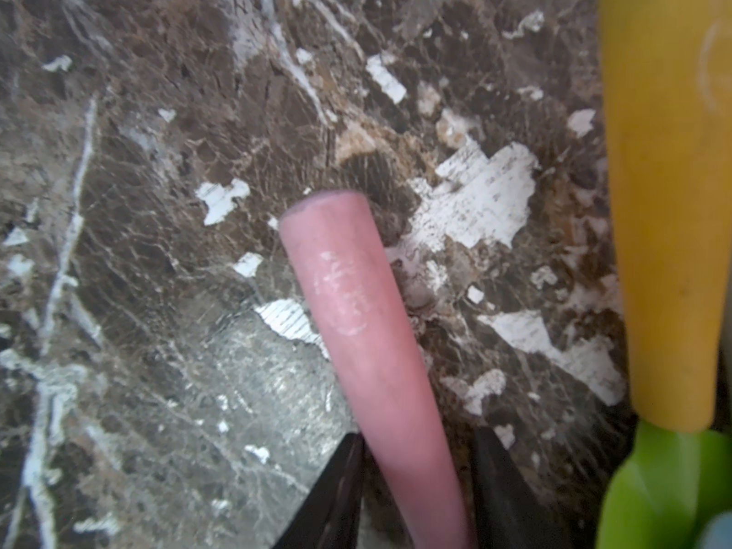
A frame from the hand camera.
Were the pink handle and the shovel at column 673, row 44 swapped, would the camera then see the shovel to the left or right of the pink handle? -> left
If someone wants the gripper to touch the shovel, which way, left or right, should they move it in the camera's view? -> right
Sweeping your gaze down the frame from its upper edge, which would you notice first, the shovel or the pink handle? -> the shovel
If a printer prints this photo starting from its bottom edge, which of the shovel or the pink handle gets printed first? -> the pink handle
